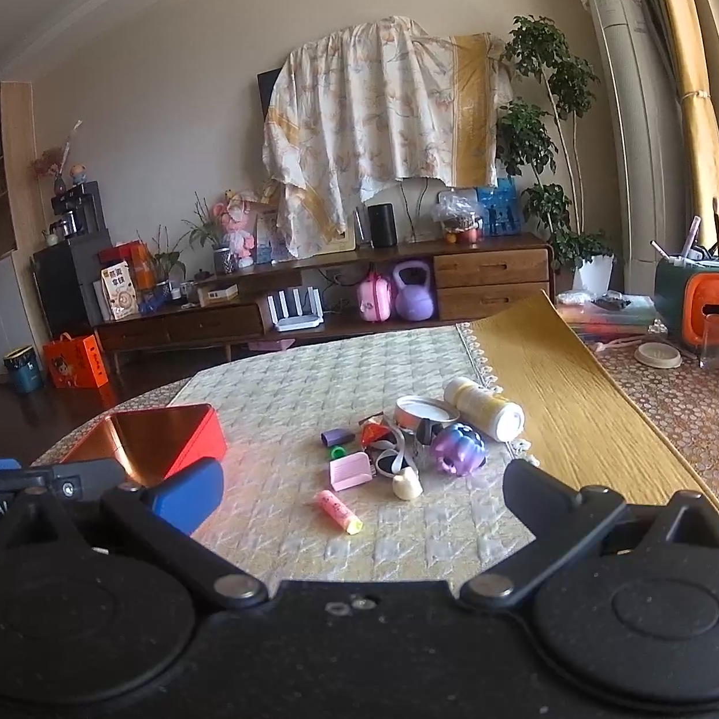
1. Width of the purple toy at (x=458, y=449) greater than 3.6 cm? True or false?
True.
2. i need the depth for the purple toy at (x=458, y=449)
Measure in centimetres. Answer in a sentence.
The camera sees the purple toy at (x=458, y=449) at a depth of 39.8 cm.
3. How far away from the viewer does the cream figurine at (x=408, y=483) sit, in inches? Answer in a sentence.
Seen from the camera, the cream figurine at (x=408, y=483) lies at a depth of 15.3 in.
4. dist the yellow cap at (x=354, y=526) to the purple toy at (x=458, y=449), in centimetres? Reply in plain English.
Straight-line distance, the yellow cap at (x=354, y=526) to the purple toy at (x=458, y=449): 12.2 cm.
